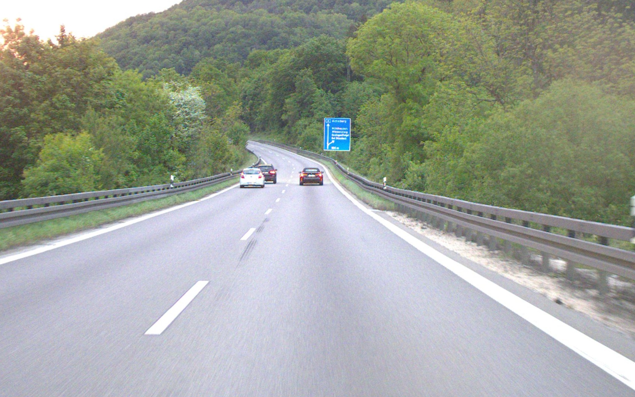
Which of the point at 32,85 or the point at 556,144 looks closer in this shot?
the point at 556,144

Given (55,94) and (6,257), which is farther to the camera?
(55,94)

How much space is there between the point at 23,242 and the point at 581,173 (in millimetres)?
39689

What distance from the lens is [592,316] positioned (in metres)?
14.5

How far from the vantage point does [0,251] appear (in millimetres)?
24423

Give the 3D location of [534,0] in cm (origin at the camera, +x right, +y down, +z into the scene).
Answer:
(1289, -1171, 7689)

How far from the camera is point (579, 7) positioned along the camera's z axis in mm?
77111

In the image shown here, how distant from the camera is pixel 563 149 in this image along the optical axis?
2522 inches

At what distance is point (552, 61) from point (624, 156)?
60.8 feet

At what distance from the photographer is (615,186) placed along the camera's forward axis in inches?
2415

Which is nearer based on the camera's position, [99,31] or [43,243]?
[43,243]

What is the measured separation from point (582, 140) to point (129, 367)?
58.4 metres

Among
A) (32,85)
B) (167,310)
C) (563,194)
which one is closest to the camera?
(167,310)

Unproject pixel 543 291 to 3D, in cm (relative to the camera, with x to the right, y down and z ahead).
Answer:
(305, 125, 1746)

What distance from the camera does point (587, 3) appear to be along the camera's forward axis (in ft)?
254

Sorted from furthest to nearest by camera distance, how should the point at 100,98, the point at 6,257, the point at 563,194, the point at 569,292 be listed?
the point at 100,98
the point at 563,194
the point at 6,257
the point at 569,292

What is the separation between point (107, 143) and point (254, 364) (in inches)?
1795

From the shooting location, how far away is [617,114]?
2387 inches

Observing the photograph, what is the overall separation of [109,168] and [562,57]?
2789 cm

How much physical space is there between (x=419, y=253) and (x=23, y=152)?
50.8 meters

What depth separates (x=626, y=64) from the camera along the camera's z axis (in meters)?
66.5

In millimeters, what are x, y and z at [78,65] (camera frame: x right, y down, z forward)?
(-13410, -7403, 72418)

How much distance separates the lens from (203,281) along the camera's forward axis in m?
18.2
